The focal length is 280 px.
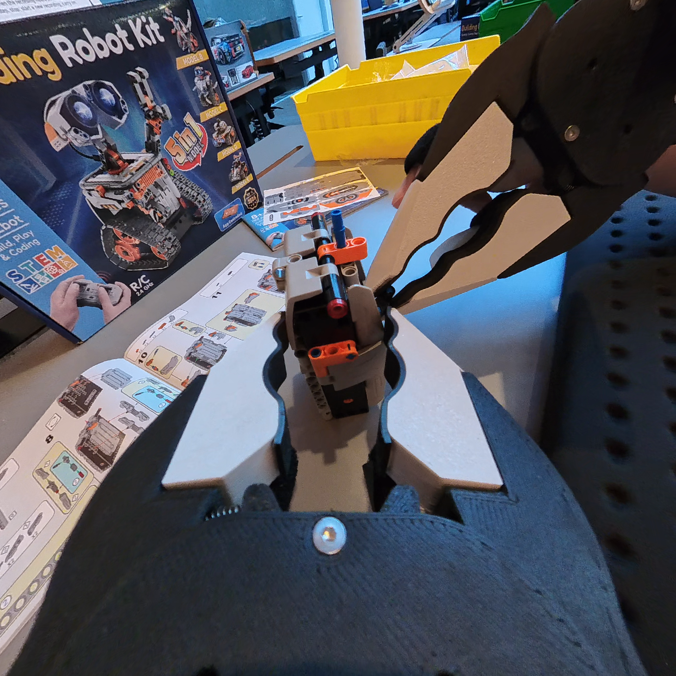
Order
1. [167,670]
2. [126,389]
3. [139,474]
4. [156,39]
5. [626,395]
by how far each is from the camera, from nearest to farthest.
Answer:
[167,670] → [139,474] → [626,395] → [126,389] → [156,39]

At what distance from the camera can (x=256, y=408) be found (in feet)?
0.263

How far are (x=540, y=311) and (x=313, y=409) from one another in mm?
193

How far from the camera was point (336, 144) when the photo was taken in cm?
49.8

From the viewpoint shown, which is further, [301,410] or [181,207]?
[181,207]

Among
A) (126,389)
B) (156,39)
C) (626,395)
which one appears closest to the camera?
(626,395)

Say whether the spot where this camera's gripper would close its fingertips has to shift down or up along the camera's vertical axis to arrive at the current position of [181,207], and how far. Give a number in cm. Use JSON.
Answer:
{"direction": "up", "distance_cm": 14.8}

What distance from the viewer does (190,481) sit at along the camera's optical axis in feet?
0.205

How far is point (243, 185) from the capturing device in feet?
1.364

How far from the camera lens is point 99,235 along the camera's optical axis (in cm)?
29.3

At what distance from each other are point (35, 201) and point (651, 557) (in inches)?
18.11

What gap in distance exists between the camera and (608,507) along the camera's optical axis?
0.125 metres

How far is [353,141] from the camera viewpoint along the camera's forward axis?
18.90 inches

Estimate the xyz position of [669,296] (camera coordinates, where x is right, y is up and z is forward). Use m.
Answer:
(0.217, 0.027, 0.186)

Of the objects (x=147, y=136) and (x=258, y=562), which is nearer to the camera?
(x=258, y=562)

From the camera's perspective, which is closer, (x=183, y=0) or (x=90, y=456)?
(x=90, y=456)

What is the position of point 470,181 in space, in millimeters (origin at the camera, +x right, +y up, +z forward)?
(60, 72, 129)

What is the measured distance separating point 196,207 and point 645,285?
0.451 meters

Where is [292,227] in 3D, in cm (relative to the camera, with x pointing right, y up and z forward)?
(-6.2, 14.8, 38.2)

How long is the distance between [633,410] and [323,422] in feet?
0.567

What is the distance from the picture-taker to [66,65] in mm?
238

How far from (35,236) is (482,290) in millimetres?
403

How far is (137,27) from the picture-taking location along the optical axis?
267 mm

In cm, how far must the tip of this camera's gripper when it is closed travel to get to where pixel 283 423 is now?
8.7

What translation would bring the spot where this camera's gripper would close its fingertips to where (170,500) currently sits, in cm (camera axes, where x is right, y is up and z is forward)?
(-3.4, -4.8, -9.3)

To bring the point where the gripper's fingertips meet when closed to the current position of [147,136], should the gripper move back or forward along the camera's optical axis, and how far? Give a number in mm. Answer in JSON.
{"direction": "forward", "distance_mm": 147}

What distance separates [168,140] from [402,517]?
0.418 meters
